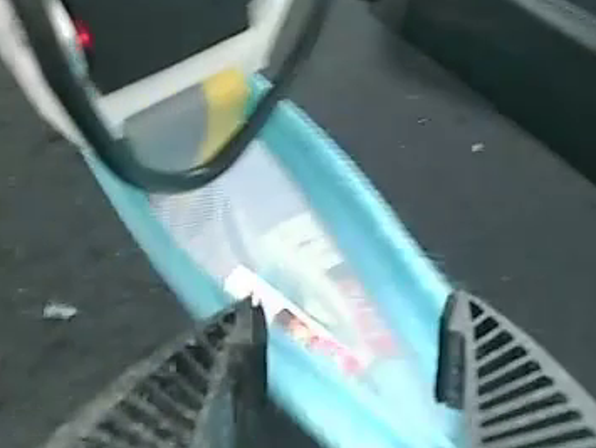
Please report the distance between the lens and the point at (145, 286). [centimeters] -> 34
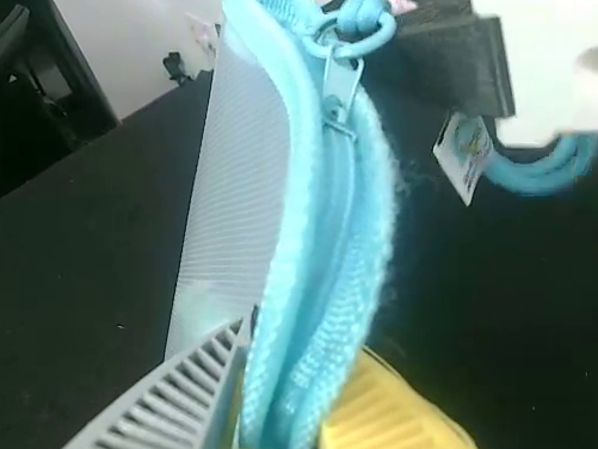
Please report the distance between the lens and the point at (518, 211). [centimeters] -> 29
